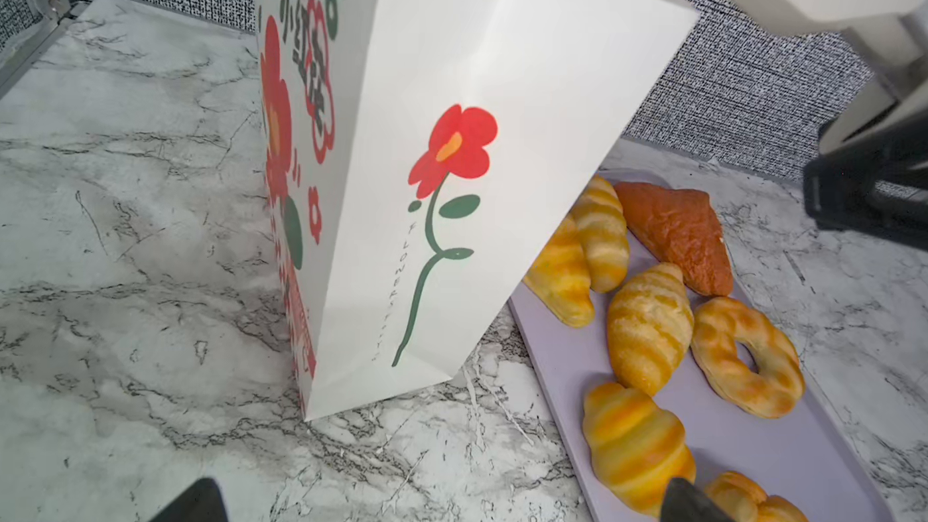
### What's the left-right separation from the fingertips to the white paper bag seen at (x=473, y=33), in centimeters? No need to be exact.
Roughly 1 cm right for the white paper bag seen at (x=473, y=33).

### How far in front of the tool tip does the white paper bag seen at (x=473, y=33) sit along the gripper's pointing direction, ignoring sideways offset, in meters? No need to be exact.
About 0.06 m along the axis.

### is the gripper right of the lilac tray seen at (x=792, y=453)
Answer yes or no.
No.

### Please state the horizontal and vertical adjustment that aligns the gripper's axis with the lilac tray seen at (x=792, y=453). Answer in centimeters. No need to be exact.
Aligning the claw with the lilac tray seen at (x=792, y=453) in the gripper frame takes 31 cm right and 23 cm down.

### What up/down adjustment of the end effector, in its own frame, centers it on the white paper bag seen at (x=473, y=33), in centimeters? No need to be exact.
The up/down move of the end effector in its own frame that lines it up with the white paper bag seen at (x=473, y=33) is 8 cm up.

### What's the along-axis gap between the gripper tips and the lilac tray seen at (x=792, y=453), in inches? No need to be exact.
8 in in the pointing direction.

